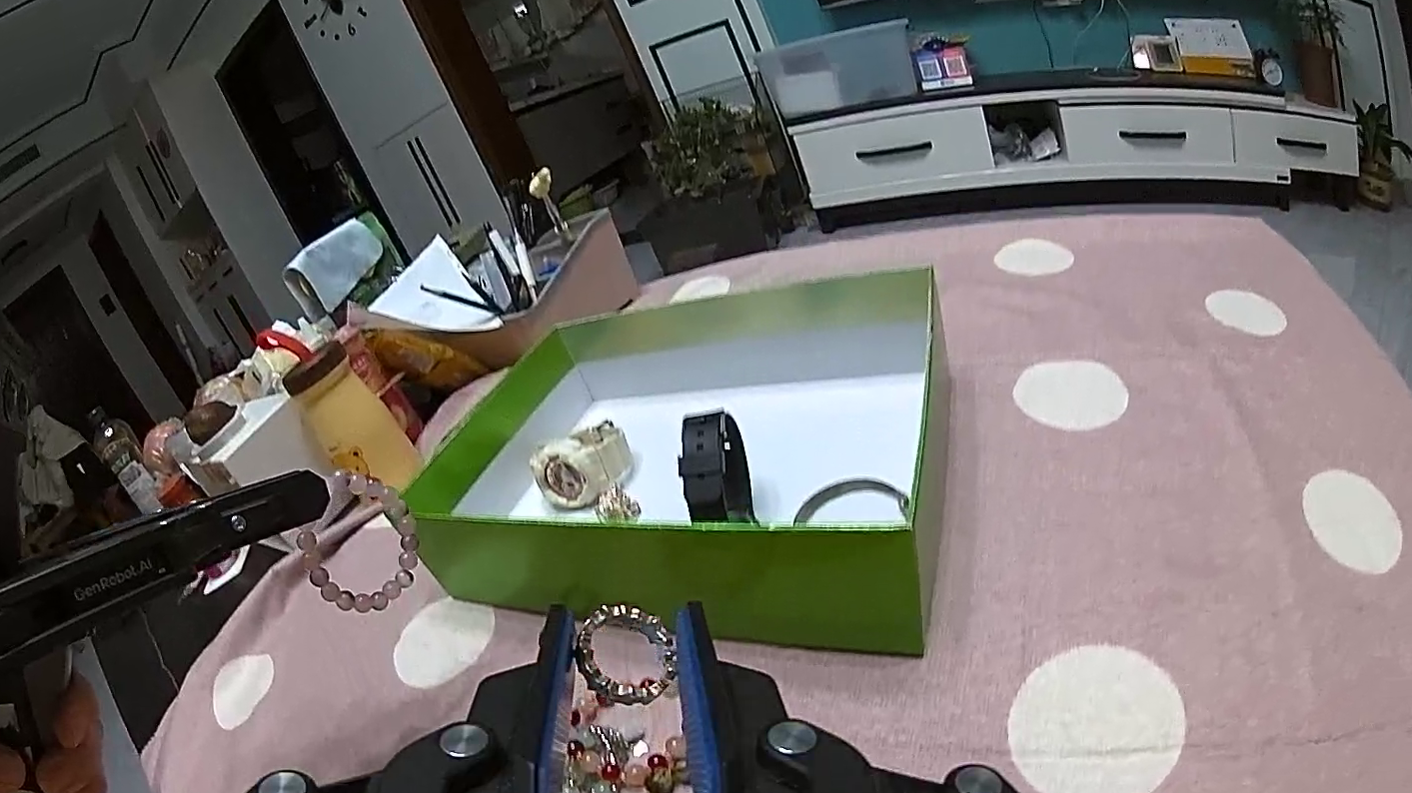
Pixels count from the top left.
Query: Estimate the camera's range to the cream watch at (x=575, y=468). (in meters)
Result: 0.366 m
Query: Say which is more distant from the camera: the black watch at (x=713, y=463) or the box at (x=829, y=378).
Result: the box
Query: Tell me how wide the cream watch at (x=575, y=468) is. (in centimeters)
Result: 4.2 cm
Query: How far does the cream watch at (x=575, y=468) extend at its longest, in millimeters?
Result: 61 mm
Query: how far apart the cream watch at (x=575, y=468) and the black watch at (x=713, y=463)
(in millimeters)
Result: 116 mm
